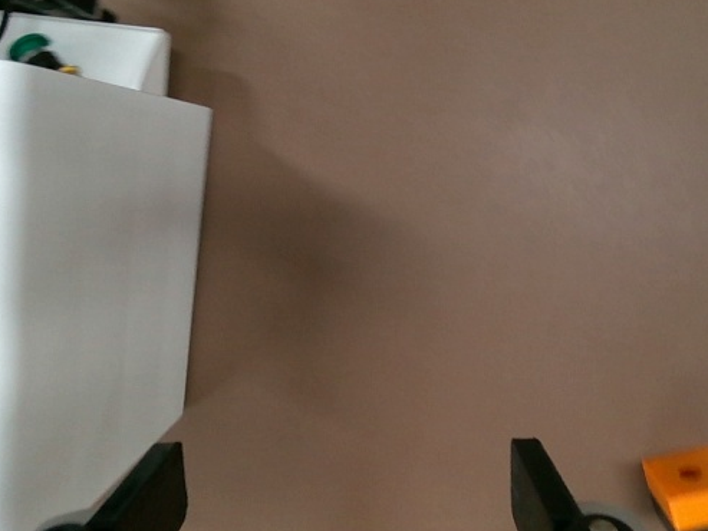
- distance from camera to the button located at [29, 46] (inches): 21.2
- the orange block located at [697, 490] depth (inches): 20.4
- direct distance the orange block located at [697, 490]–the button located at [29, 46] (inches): 30.3
